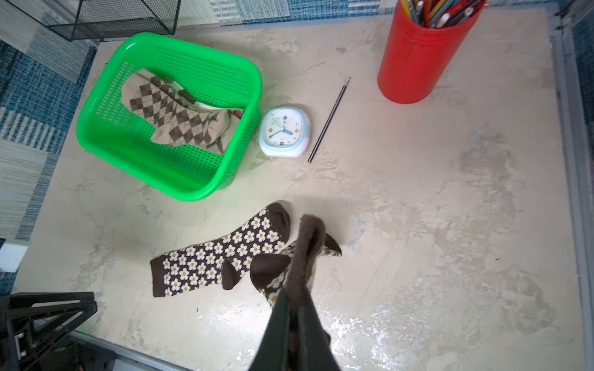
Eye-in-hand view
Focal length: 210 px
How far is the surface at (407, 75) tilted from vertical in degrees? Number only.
2
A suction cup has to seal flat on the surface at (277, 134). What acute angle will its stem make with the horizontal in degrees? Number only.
88
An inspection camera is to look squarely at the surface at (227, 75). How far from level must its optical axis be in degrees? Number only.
11
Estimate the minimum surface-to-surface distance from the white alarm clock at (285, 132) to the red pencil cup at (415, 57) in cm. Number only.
14.7
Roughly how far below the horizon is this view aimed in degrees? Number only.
73
